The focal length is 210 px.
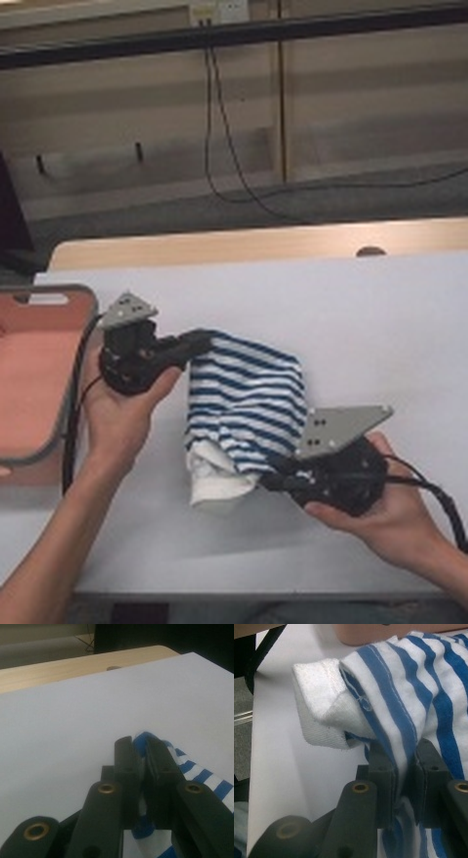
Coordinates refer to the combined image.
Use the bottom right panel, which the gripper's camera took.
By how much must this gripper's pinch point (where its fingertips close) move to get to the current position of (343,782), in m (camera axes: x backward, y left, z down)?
(-0.063, 0.030, 0.027)

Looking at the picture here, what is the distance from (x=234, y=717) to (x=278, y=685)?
1194 mm

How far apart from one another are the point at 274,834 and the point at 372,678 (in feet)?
0.222

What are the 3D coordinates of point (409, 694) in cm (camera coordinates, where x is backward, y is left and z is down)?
(-9.6, -2.7, -2.2)

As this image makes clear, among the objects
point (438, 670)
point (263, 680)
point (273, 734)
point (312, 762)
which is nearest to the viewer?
point (438, 670)

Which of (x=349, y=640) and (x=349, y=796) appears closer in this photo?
(x=349, y=796)

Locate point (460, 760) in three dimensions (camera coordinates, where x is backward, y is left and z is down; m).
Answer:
(-0.103, -0.057, 0.010)

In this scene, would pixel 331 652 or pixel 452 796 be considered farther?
pixel 331 652

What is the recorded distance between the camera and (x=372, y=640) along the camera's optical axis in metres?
0.301

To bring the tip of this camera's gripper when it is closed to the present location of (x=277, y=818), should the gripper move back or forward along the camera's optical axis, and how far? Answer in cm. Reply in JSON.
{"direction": "forward", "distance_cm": 5.4}

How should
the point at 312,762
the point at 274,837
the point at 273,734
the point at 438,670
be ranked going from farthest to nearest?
the point at 273,734 > the point at 312,762 > the point at 438,670 > the point at 274,837

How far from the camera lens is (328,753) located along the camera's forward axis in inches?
7.64

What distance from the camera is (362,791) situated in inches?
2.69

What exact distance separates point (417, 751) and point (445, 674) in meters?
0.058

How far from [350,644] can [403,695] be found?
0.243 metres

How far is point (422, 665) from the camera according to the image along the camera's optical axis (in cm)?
11.1

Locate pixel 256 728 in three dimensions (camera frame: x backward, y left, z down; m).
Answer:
(-0.228, 0.094, -0.012)

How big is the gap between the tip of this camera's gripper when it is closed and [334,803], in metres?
0.076

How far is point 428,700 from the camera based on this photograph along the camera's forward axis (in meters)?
0.100

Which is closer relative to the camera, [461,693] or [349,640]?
[461,693]

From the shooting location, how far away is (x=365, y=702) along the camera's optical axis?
3.58 inches

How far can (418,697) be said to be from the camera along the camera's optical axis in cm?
9.8

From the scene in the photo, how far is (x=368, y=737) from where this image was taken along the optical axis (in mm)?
98

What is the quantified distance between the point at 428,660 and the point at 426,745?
0.053 metres

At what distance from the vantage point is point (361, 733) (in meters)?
0.097

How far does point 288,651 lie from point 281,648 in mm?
16

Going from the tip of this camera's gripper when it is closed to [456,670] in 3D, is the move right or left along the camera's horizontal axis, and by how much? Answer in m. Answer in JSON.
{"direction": "right", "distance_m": 0.039}
